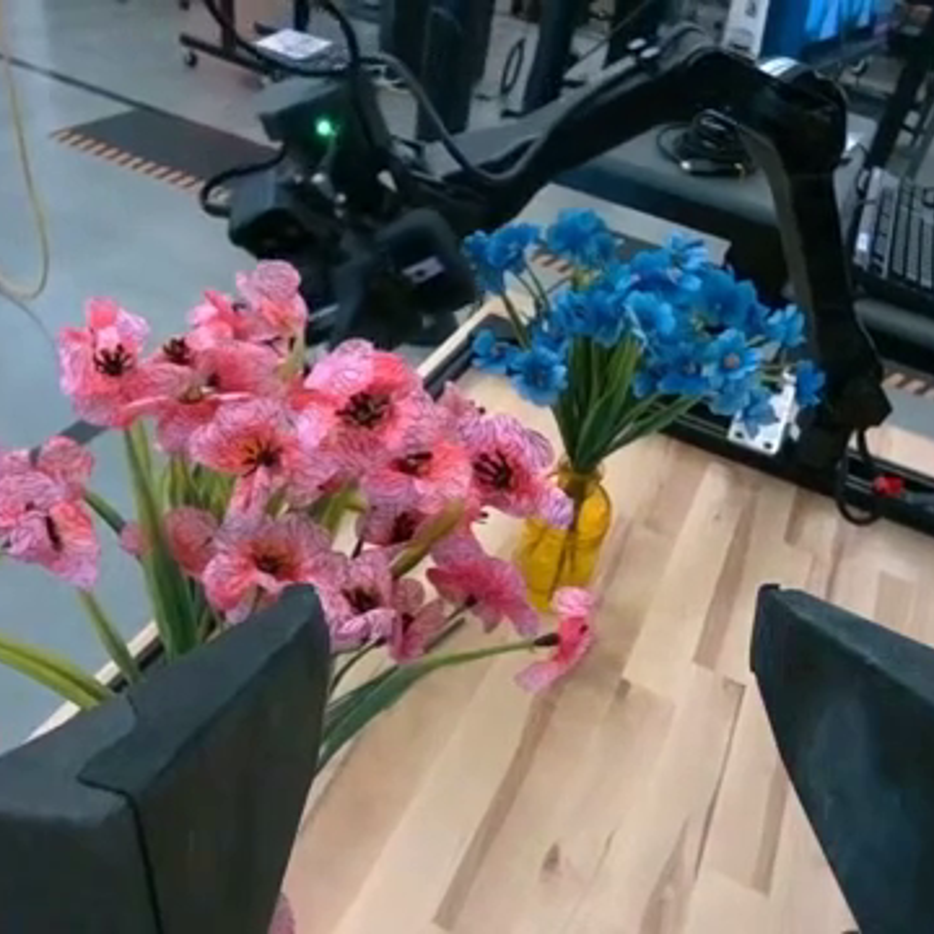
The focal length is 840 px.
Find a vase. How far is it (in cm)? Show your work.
Position in the image: (559, 548)
Edge pixels: (524, 524), (601, 550)
Span in the image = sqrt((601 - 524)^2 + (550 - 524)^2) = 81 px
Actual span ≈ 6.1 cm
Distance = focal length * actual span / span in the image = 840 * 6.1 / 81 = 63.3 cm
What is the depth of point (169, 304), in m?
2.47
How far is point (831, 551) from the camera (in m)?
0.77
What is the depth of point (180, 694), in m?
0.07
